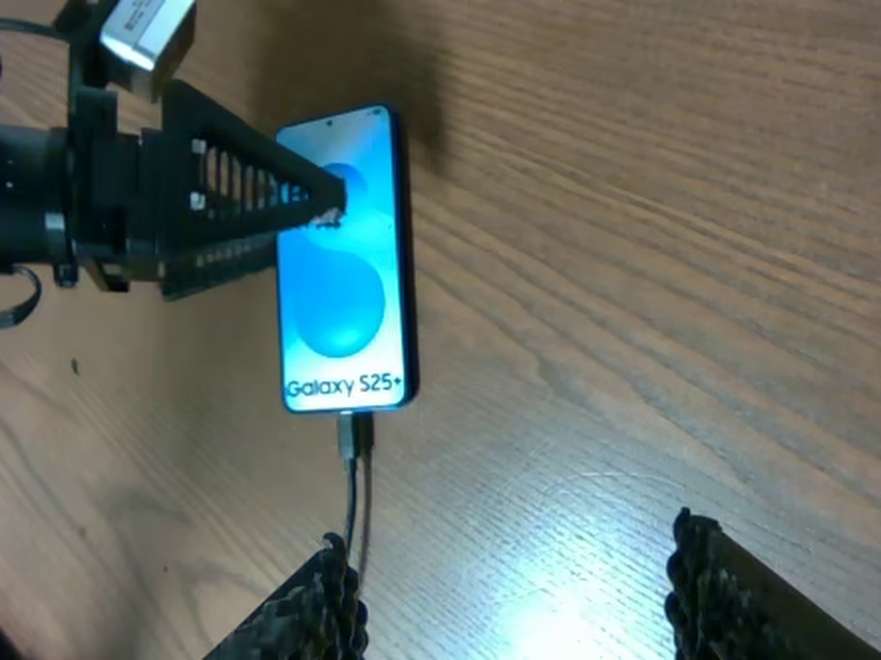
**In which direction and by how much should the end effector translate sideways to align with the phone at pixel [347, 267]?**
left 0.078 metres

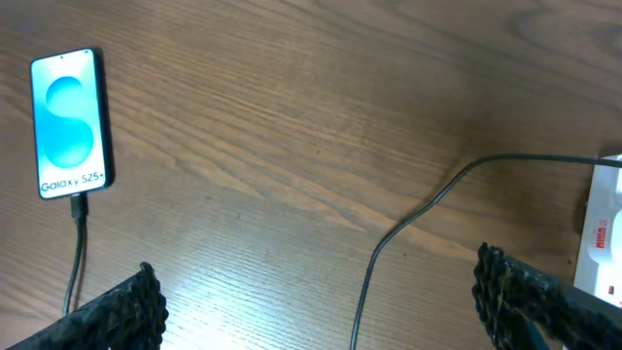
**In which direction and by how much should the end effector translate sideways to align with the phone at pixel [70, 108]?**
left 0.254 metres

